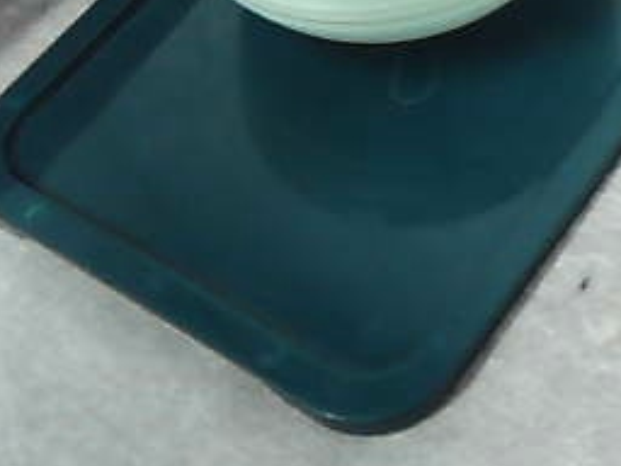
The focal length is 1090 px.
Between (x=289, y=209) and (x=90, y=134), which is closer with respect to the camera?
(x=289, y=209)

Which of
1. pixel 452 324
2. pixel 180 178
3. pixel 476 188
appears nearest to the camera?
pixel 452 324

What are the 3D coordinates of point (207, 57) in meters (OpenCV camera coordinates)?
(-0.030, -0.052, 0.340)

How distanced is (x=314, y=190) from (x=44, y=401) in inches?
3.46

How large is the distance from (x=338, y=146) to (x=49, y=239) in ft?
0.265

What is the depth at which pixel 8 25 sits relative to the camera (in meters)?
0.369

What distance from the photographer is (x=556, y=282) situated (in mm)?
278

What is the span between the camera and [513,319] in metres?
0.276

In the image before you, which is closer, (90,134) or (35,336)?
(35,336)

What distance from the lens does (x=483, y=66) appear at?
31.4 cm

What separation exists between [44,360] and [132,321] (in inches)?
0.94

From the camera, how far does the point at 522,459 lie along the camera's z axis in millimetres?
257

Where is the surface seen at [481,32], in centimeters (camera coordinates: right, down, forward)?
(5.0, -5.9, 32.1)

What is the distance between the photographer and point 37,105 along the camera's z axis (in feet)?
1.125

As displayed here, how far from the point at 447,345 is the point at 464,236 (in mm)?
34

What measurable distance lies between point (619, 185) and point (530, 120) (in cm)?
3.2

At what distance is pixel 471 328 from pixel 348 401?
0.035 m

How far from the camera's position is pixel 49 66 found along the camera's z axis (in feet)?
1.140

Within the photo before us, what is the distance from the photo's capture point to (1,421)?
11.67 inches

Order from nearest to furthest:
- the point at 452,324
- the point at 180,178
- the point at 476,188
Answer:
the point at 452,324 < the point at 476,188 < the point at 180,178

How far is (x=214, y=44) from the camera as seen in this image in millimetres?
342

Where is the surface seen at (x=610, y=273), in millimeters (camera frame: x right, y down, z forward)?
(77, 10, 276)

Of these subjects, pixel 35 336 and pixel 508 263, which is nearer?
pixel 508 263
